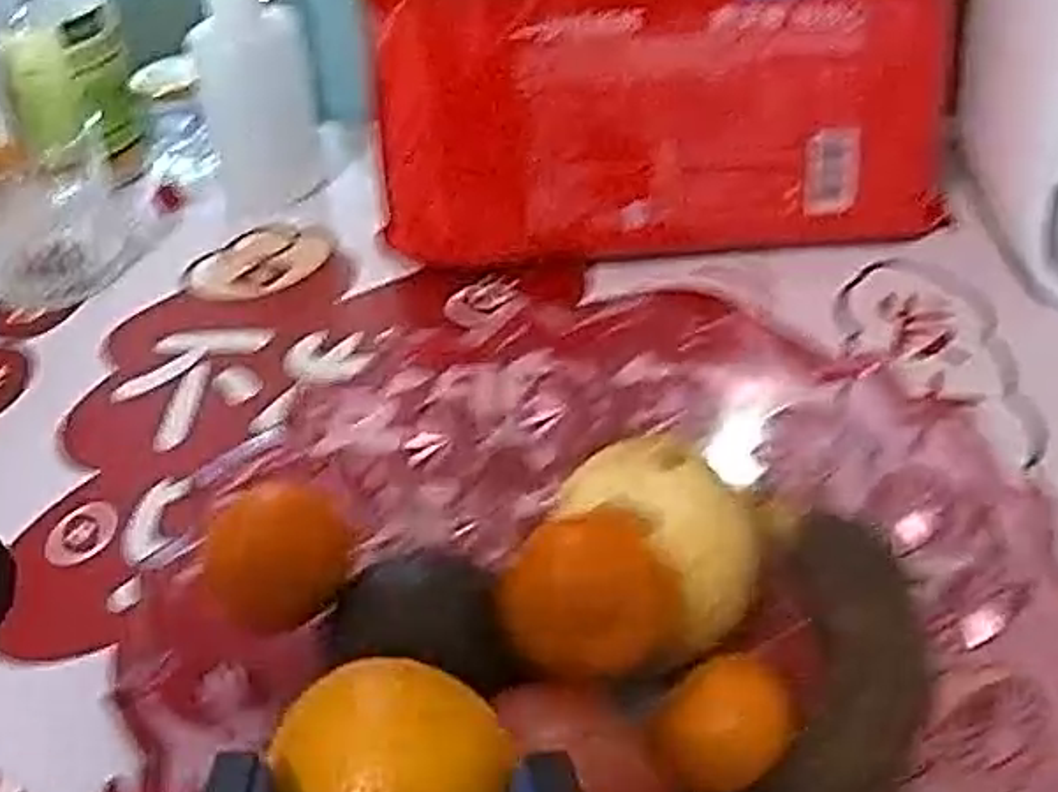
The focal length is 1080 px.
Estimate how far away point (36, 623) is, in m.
0.39
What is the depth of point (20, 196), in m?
0.50
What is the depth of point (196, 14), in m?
0.62
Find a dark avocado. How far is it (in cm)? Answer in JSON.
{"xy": [409, 606], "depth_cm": 29.6}
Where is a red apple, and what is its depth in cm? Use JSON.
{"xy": [625, 787], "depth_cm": 25.2}
